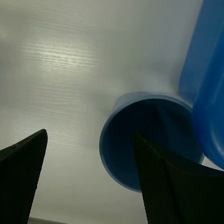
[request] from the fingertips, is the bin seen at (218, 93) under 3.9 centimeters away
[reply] No
